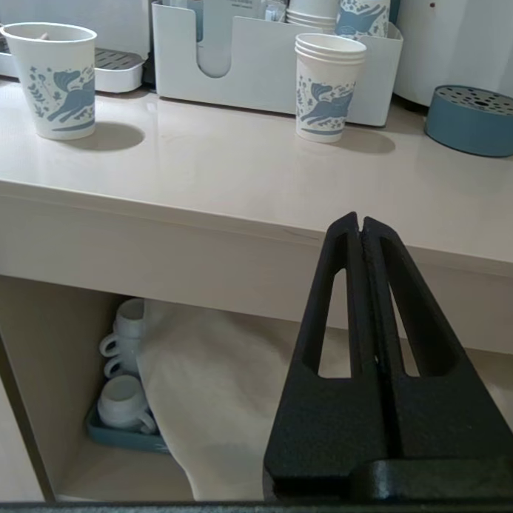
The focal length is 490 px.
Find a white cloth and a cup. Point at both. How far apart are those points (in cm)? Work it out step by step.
White cloth: at (215, 356), depth ≈ 67.3 cm
Cup: at (49, 47), depth ≈ 39.6 cm
Difference in the image plane ≈ 32.1 cm
Depth difference = 67.3 - 39.6 = 27.7 cm
Straight-line distance = √(difference in the image plane² + depth difference²) = √(32.1² + 27.7²) = 42.4 cm
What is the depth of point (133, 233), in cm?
39.4
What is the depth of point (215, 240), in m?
0.39
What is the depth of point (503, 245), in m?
0.40
